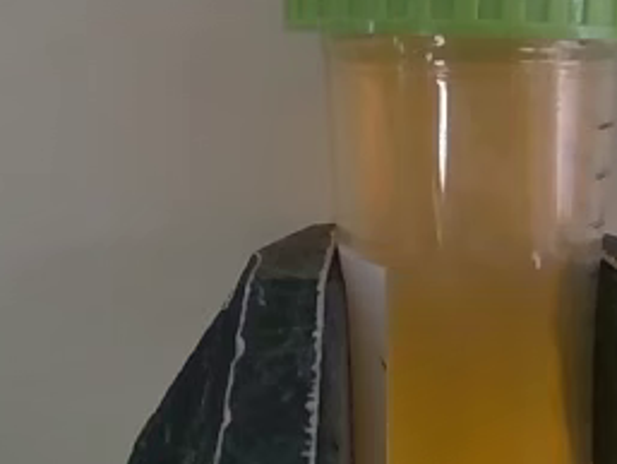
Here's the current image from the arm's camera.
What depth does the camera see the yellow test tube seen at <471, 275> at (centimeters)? About 8.1 cm
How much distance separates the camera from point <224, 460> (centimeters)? About 6.4 cm
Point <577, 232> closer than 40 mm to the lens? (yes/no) No
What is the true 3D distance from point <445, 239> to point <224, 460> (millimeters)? About 28 mm
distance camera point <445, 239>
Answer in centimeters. About 8.1 cm
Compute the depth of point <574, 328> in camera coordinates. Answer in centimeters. About 8.4 cm
